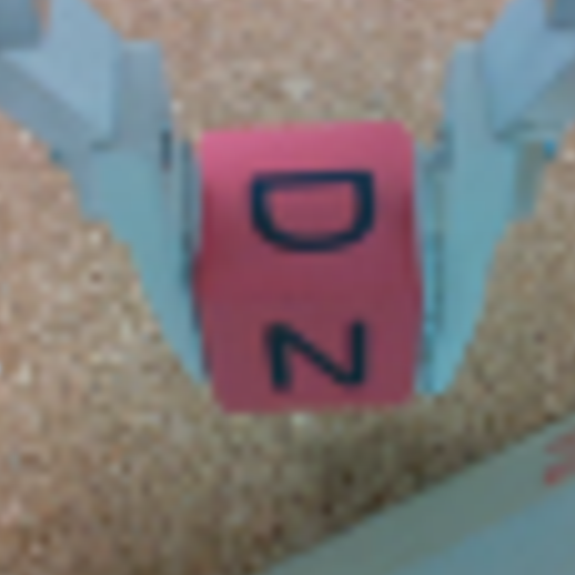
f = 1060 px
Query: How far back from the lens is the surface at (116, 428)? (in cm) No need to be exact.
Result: Approximately 25 cm
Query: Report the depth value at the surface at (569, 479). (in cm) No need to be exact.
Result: Approximately 27 cm
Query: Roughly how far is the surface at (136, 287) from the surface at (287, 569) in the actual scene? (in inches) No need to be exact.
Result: Approximately 3 in
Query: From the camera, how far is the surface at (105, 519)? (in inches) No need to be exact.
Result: Approximately 10 in
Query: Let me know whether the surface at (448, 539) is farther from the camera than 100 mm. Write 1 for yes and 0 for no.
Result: 1
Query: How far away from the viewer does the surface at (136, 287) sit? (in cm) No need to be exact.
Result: Approximately 27 cm
